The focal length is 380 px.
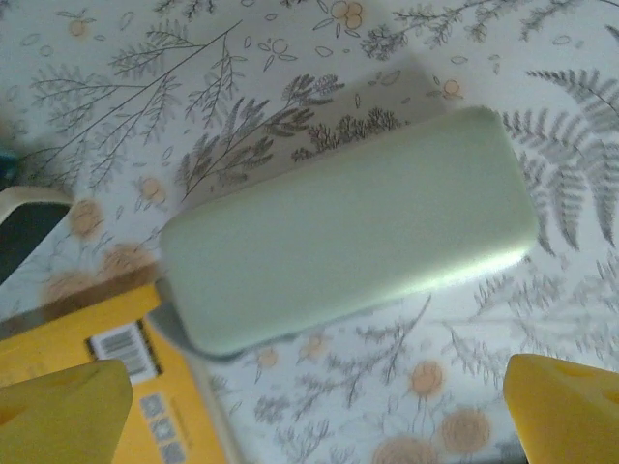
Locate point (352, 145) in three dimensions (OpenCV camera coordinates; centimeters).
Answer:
(2.2, -4.7, 20.6)

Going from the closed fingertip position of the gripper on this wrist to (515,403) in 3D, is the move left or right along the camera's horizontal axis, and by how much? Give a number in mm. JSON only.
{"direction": "right", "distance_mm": 48}

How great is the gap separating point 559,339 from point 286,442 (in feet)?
0.55

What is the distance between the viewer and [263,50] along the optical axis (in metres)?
0.20

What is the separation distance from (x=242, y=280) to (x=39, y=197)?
0.12 m

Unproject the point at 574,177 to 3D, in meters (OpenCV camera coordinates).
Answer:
(0.139, -0.029, 0.198)

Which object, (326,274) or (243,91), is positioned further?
(243,91)

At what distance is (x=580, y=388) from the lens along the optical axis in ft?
0.23

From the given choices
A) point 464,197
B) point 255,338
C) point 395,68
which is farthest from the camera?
point 395,68

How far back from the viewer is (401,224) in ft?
0.52

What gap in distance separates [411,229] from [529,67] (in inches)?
4.61

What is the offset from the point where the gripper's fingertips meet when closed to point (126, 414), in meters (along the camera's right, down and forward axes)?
(-0.048, 0.010, 0.001)

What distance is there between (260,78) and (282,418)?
197 mm

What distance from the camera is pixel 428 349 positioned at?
8.43 inches

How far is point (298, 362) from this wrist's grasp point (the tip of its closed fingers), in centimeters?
13.4

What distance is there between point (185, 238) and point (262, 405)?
0.12 m

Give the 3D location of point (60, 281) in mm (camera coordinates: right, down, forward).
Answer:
(-153, 30, 227)

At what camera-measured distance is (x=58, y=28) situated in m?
0.21

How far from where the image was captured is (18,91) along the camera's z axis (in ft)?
0.71

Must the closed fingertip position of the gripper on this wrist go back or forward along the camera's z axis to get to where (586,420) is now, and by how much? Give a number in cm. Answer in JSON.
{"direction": "back", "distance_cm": 2.5}

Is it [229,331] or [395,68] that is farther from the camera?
[395,68]

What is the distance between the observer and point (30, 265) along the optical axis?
8.96 inches

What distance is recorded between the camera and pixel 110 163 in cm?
21.7

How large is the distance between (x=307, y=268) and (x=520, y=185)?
0.10 m

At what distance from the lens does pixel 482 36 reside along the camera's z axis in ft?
0.64

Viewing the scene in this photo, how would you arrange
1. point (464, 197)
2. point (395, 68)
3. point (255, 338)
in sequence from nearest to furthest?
1. point (464, 197)
2. point (255, 338)
3. point (395, 68)
